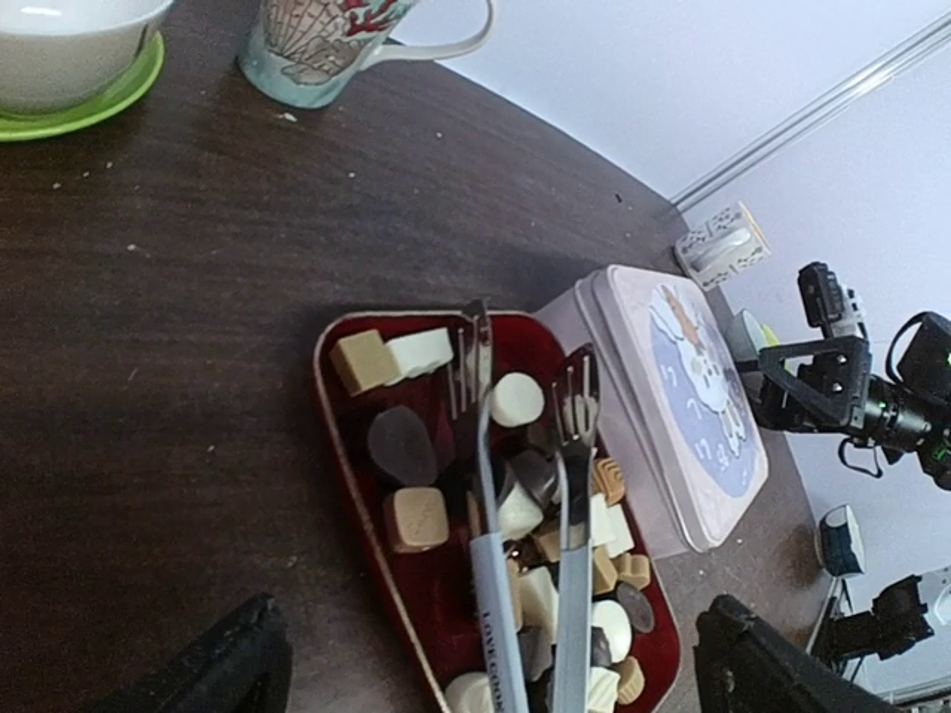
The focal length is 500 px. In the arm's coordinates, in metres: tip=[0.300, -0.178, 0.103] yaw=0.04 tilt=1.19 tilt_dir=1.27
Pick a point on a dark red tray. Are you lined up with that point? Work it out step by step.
Dark red tray: pixel (424, 587)
Spot straight below the gripper: (317, 645)
Error right in the picture ≈ 0.042 m
Error up in the picture ≈ 0.030 m
Picture right, in the arm's axes = (cos(yaw), sin(yaw)) = (cos(0.04), sin(0.04)) = (0.999, 0.040)
Picture up, in the arm's axes = (-sin(yaw), cos(yaw)) = (-0.040, 0.999)
Move = error right × picture right + error up × picture up = 0.042 × (0.999, 0.040) + 0.030 × (-0.040, 0.999) = (0.041, 0.032) m
Target = tip + move = (0.300, -0.178) + (0.041, 0.032) = (0.341, -0.146) m
Distance to move = √(0.041² + 0.032²) = 0.052 m
Lined up (within 0.02 m)? 0.052 ≥ 0.02, so no
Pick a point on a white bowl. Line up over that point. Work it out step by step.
White bowl: pixel (107, 37)
Spot straight below the gripper: (317, 645)
Error right in the picture ≈ -0.164 m
Error up in the picture ≈ 0.157 m
Picture right, in the arm's axes = (cos(yaw), sin(yaw)) = (cos(0.04), sin(0.04)) = (0.999, 0.040)
Picture up, in the arm's axes = (-sin(yaw), cos(yaw)) = (-0.040, 0.999)
Move = error right × picture right + error up × picture up = -0.164 × (0.999, 0.040) + 0.157 × (-0.040, 0.999) = (-0.170, 0.150) m
Target = tip + move = (0.300, -0.178) + (-0.170, 0.150) = (0.130, -0.028) m
Distance to move = √((-0.170)² + 0.150²) = 0.227 m
Lined up before moving (within 0.02 m)? 0.227 ≥ 0.02, so no
